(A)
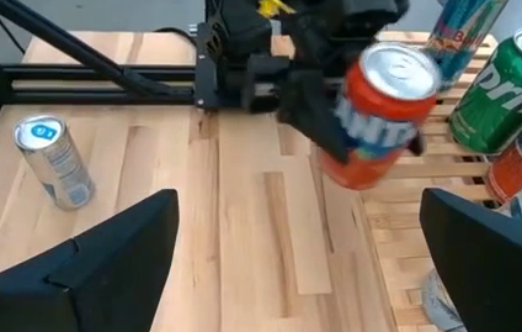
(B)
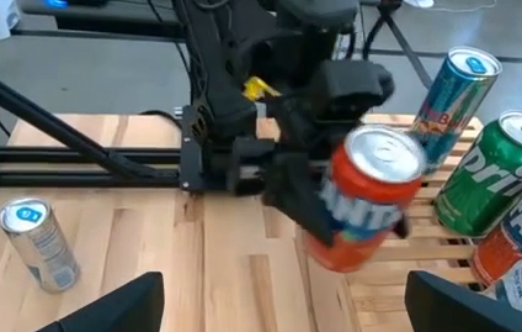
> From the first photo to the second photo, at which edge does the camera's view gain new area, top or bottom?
top
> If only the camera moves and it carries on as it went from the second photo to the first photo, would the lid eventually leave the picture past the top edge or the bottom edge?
the top edge
